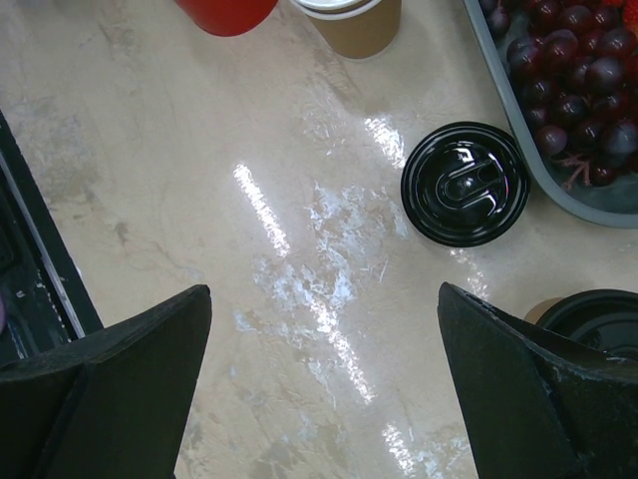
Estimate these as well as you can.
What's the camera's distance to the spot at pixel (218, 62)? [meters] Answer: 0.379 meters
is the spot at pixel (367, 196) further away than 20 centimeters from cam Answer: Yes
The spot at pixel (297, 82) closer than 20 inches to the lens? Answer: Yes
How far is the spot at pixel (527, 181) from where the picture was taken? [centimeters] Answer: 26.8 centimeters
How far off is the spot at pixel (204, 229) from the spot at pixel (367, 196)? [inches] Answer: 6.3 inches
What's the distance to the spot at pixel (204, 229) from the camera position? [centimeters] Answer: 37.7 centimeters
